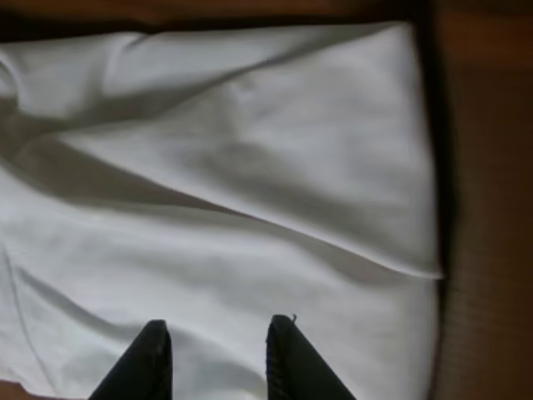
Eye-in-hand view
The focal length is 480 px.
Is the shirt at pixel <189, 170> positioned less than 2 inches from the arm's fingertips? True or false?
false
